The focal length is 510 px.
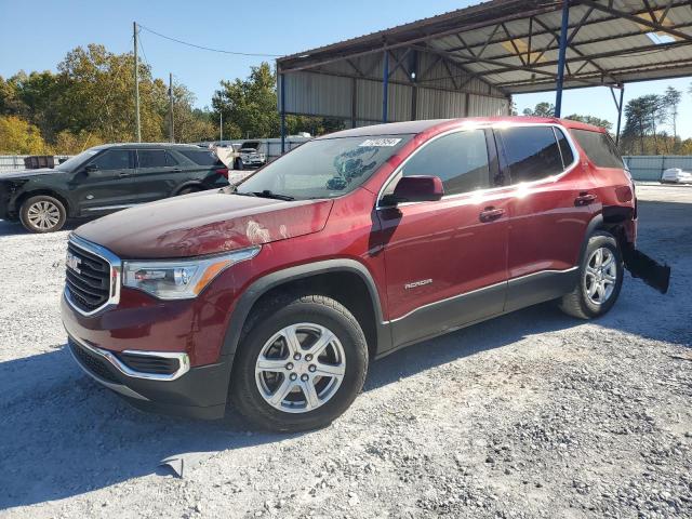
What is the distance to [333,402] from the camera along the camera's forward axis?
2.90m

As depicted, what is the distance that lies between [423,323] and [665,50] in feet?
68.1

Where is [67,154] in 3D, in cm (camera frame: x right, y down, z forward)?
(-1870, -708, 3406)

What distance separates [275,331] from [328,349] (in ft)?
1.25

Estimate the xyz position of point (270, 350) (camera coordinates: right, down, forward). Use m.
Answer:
(-0.40, 0.49, 2.73)

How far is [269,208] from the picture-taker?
2893 millimetres

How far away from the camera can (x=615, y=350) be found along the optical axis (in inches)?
155

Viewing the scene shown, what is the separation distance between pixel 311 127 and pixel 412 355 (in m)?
60.5

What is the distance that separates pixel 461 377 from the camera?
3520 millimetres

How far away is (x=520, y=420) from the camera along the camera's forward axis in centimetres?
295

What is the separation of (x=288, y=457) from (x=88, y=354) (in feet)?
3.93

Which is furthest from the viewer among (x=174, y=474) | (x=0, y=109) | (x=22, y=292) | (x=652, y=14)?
(x=0, y=109)

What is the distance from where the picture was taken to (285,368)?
9.06 ft

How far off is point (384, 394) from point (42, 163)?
1762cm

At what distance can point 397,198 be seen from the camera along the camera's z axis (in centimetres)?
307

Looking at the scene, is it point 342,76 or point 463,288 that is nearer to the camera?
point 463,288

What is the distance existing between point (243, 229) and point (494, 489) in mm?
1748

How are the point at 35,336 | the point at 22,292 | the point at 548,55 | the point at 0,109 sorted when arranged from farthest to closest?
the point at 0,109, the point at 548,55, the point at 22,292, the point at 35,336

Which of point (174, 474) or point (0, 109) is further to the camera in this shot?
point (0, 109)

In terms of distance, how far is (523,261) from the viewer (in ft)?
12.6

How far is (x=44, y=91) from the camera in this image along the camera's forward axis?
56.0 meters

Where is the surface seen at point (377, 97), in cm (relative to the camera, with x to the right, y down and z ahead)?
(157, -793, 2489)

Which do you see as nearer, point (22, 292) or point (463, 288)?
point (463, 288)
